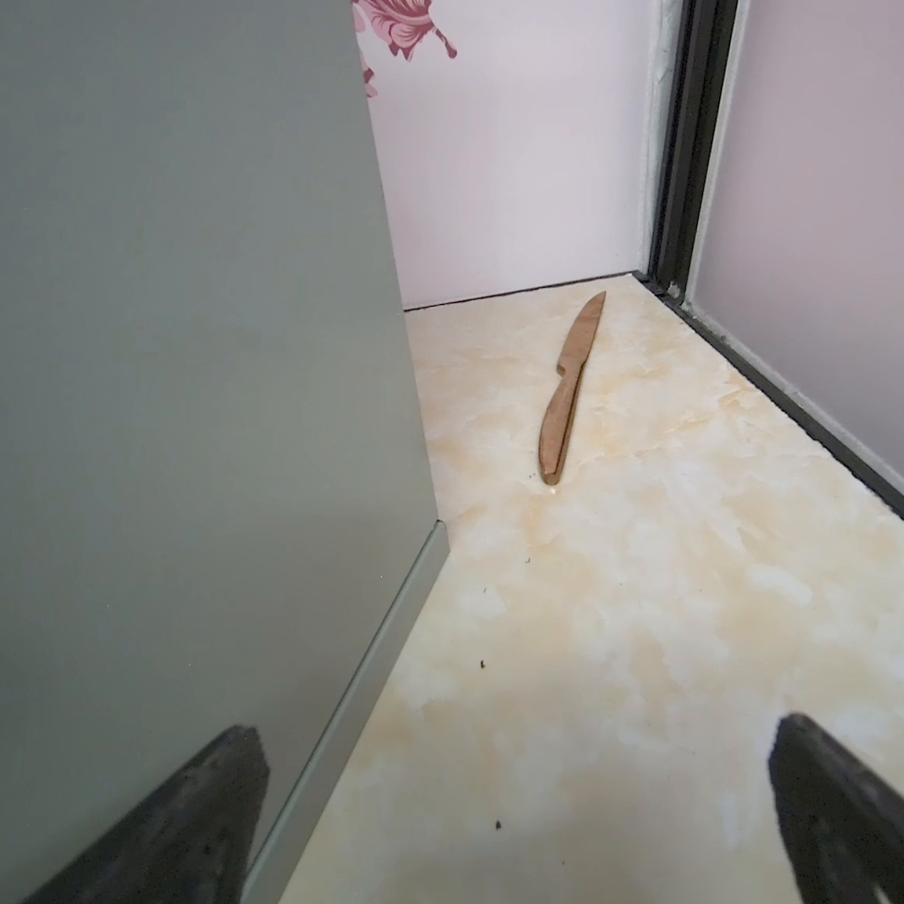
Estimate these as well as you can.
my fingertips and the wooden knife, less than 20 centimeters apart? Reply YES or NO.
NO
